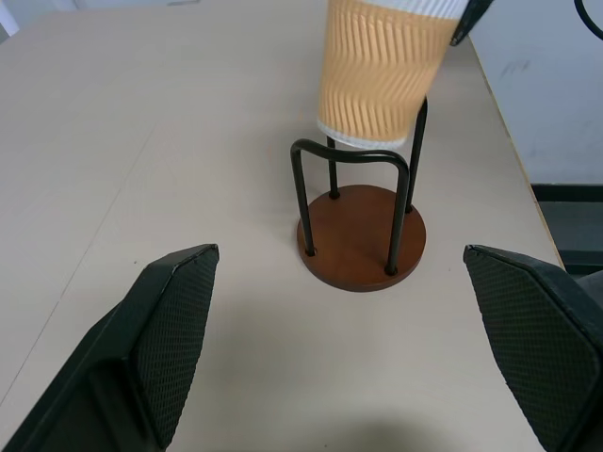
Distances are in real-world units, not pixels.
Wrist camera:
Kindly provide the distance between the spot at column 303, row 306 and the spot at column 154, row 308.
Around 0.215 meters

Along the viewing direction, how far away is the spot at column 4, row 434?
Around 0.245 meters

closer one? the spot at column 86, row 211 / the spot at column 357, row 417
The spot at column 357, row 417

The spot at column 383, row 83 nearer to the lens than the spot at column 154, row 308? Answer yes or no.
No

What's the distance to the spot at column 285, row 249 from the camera position?
Around 0.306 meters

The spot at column 303, row 306 is how far from the camera?
Around 0.274 meters

Estimate the real-world distance between the spot at column 285, row 249 and the spot at column 383, row 83.
Around 0.159 meters

